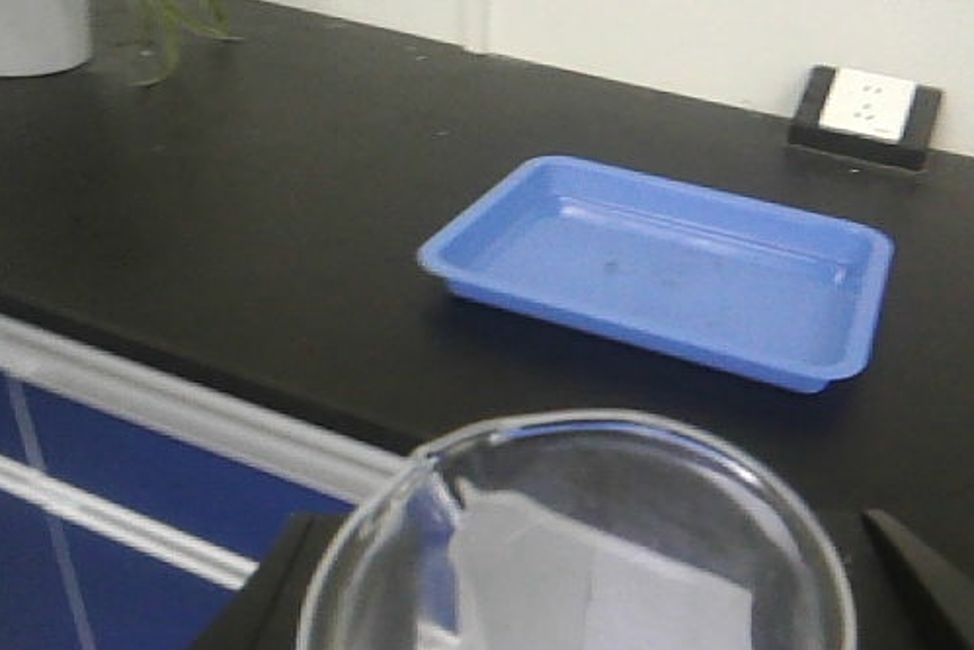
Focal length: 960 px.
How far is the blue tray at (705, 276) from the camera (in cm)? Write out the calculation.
Physical size ~ 32.8 cm
Edges: (460, 215), (874, 319)
Size in the image = sqrt((874 - 460)**2 + (319 - 215)**2) = 427 px
Depth = focal length * physical size / size in the image = 960 * 32.8 / 427 = 73.7 cm
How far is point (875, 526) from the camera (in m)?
0.115
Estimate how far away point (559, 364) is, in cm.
65.4
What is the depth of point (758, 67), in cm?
114.2
